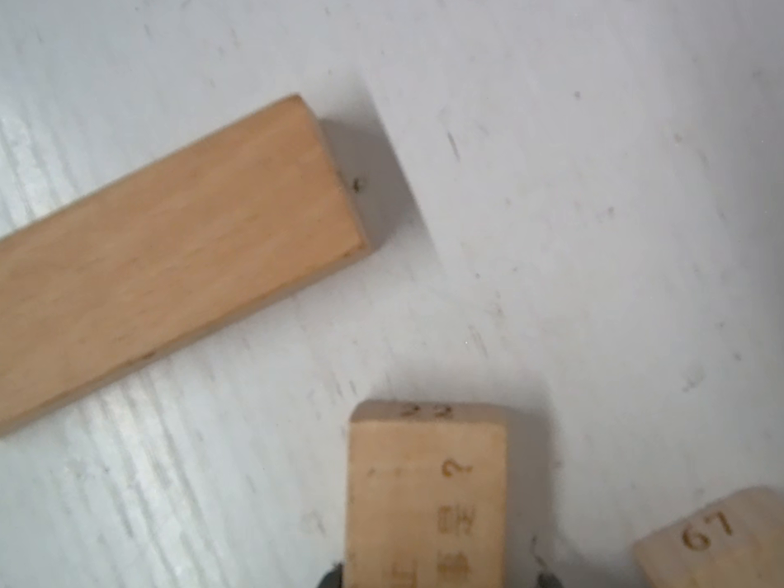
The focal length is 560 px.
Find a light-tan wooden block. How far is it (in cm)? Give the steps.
Pixel: (233, 221)
Opposite edges: (73, 203), (150, 359)
Span in pixels = √((150 − 73)² + (359 − 203)²) = 174 px
True span ≈ 2.4 cm
Distance = focal length × true span ÷ span in pixels = 560 × 2.4 ÷ 174 = 7.7 cm
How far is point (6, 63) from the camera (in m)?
0.10
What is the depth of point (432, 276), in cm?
9.7
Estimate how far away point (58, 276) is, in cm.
8.2
